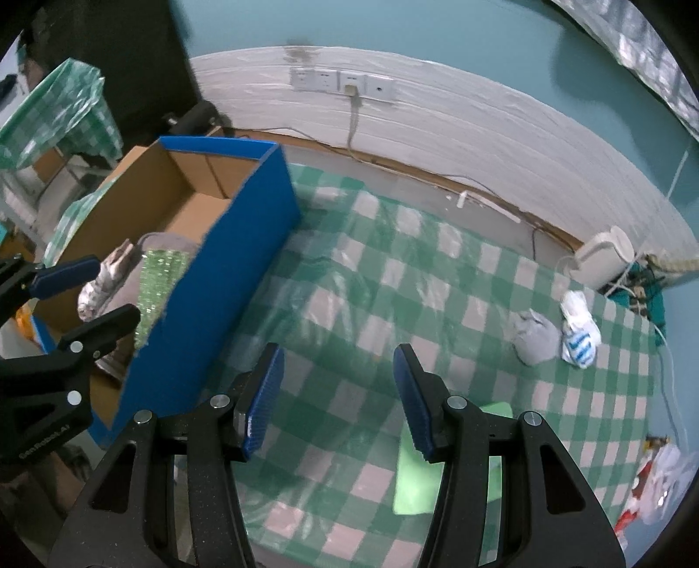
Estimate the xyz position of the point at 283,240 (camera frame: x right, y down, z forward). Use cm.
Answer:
(-6.2, -4.9, 30.2)

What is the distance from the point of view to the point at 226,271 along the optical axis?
219 millimetres

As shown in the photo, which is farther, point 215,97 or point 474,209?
point 215,97

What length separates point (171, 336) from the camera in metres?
0.17

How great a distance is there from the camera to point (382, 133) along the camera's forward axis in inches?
30.03

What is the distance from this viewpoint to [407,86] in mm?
581

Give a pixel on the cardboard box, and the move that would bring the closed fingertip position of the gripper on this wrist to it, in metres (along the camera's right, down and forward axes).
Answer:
[243, 244], offset (-0.086, -0.071, 0.102)

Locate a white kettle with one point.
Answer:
(604, 258)

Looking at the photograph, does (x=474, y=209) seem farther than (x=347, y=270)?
Yes

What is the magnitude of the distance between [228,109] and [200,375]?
1115mm

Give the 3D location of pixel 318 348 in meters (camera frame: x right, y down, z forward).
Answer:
(-0.018, 0.061, 0.246)

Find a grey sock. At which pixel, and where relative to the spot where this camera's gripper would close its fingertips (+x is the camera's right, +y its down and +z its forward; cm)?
(534, 337), offset (19.5, 1.8, 8.3)

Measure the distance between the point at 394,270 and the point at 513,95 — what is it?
618mm

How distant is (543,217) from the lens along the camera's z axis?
701 millimetres

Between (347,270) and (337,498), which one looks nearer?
(337,498)

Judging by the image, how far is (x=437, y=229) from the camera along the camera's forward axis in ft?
0.96

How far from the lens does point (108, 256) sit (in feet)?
0.89

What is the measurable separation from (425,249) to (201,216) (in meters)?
0.30

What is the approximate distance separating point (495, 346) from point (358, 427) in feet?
0.56

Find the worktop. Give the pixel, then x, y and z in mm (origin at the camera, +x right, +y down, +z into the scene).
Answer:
[350, 280], at (13, -2, 274)

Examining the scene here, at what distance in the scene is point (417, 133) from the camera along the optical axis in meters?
0.71
